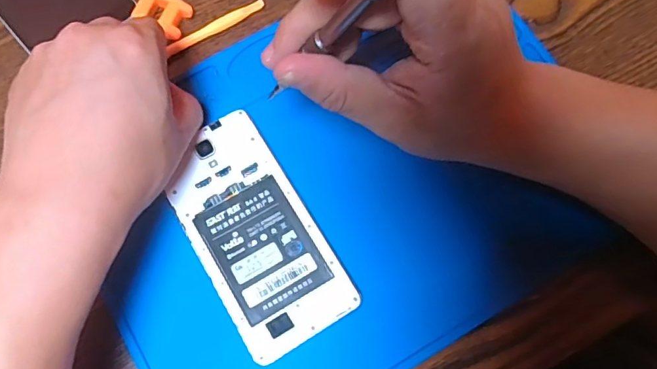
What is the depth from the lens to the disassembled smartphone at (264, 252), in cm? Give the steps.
Opposite edges: (201, 131), (324, 330)
Physical size parallel to the image plane ≈ 14.0 cm
Size in the image = sqrt((324 - 201)^2 + (330 - 131)^2) = 234 px
Focal length ≈ 500 px
Distance from the camera = focal length * physical size / size in the image = 500 * 14.0 / 234 = 29.9 cm
